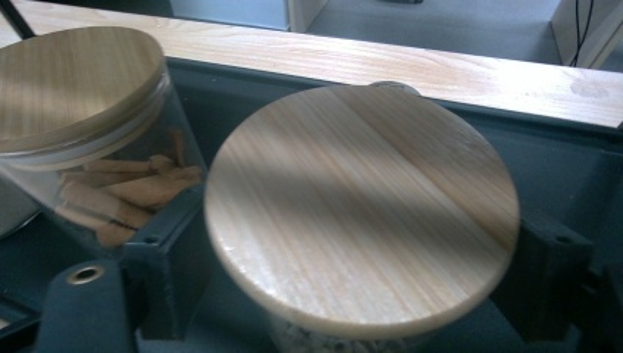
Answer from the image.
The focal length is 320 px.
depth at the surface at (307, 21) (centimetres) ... 155
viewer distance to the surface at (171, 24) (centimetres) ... 33
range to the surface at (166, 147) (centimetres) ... 11
